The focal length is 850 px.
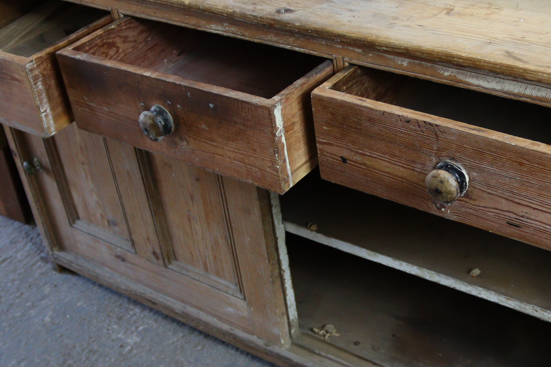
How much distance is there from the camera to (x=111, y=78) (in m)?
1.40

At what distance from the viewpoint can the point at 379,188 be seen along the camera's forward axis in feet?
4.09

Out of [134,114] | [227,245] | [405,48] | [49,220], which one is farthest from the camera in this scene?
[49,220]

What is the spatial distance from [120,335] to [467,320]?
0.82m

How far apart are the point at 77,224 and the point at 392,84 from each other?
102 centimetres

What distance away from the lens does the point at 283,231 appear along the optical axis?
66.1 inches

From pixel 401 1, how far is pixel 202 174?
1.85ft

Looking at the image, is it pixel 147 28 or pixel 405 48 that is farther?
pixel 147 28

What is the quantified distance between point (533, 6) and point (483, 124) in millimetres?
231

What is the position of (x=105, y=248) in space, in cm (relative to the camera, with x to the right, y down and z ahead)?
(-41, 16, 207)

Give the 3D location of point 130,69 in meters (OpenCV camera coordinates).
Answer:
(-0.23, -0.18, 1.37)

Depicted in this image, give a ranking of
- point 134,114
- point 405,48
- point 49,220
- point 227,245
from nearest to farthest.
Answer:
point 405,48
point 134,114
point 227,245
point 49,220

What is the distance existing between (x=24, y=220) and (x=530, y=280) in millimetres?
1550

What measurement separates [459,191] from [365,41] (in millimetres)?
262

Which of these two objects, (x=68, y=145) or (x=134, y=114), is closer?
(x=134, y=114)

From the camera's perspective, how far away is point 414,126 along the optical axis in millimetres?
1147

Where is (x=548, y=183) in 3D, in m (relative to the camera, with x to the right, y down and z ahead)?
(0.35, 0.00, 1.06)

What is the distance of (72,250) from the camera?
7.16ft

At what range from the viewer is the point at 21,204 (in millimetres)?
2470

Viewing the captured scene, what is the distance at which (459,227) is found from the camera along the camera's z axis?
5.49 ft

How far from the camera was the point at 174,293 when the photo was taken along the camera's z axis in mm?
1984

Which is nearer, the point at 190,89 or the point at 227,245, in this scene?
the point at 190,89

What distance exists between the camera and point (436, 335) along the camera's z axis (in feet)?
5.94
